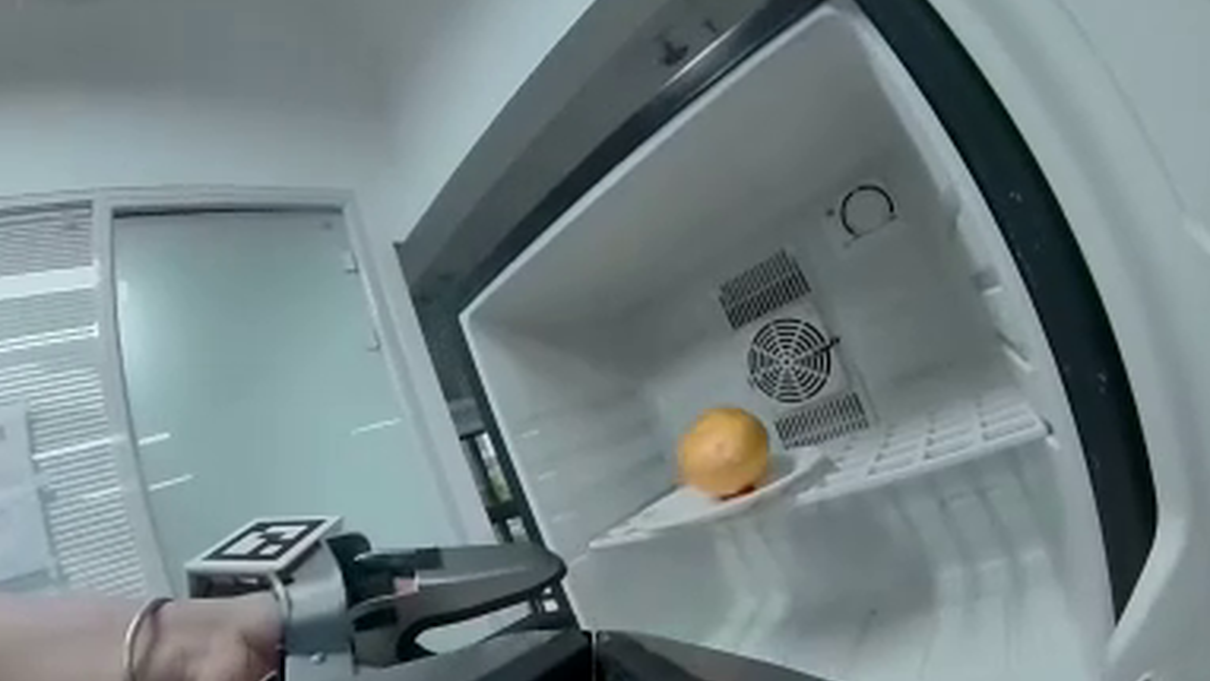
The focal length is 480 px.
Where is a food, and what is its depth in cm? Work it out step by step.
Position in the image: (726, 451)
Edge pixels: (723, 407), (723, 498)
Span in the image = 498 - 407 = 91 px
Real span ≈ 6.8 cm
Depth = focal length × real span / span in the image = 480 × 6.8 / 91 = 35.9 cm
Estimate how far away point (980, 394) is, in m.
0.331
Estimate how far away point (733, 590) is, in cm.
54.4
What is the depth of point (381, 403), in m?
1.733
